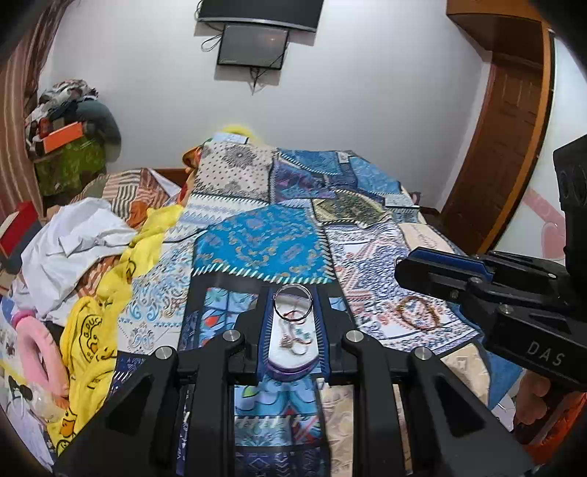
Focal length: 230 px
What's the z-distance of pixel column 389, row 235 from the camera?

In this image, the depth of pixel column 389, row 235 is roughly 0.40m.

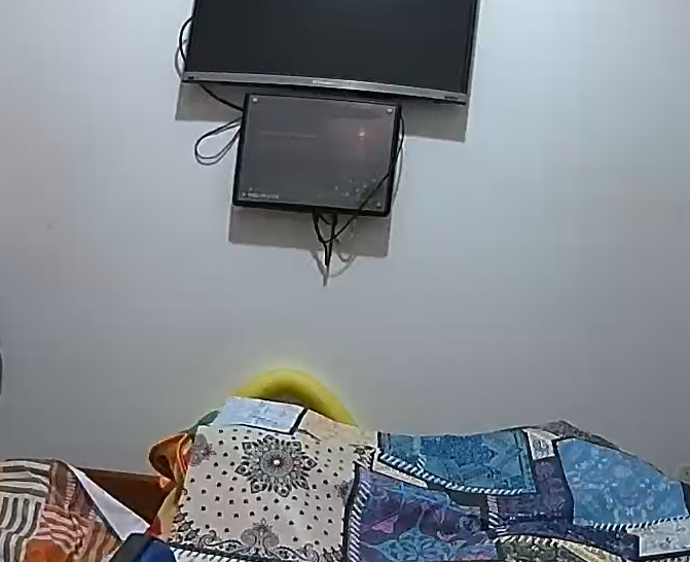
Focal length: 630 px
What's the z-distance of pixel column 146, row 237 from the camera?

In this image, the depth of pixel column 146, row 237 is roughly 1.66m.

